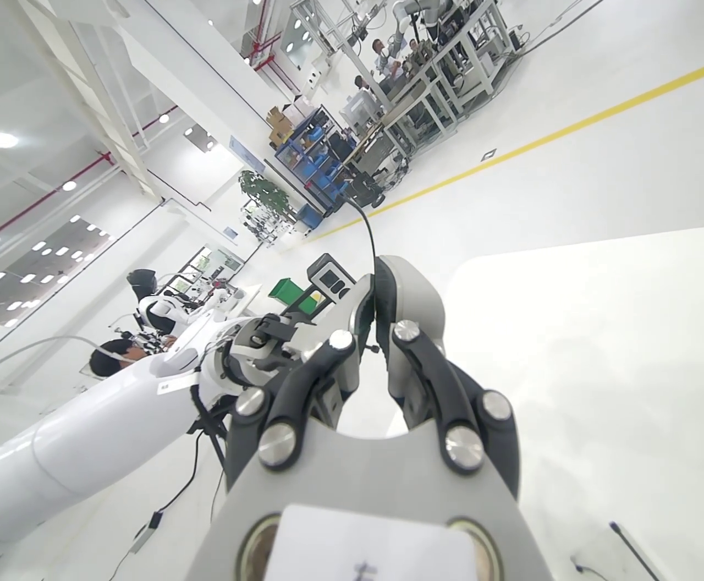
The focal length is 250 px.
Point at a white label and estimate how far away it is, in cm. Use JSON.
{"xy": [319, 543], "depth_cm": 4.3}
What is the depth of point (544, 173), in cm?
161.7
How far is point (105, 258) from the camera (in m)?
5.31
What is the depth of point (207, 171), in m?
6.13
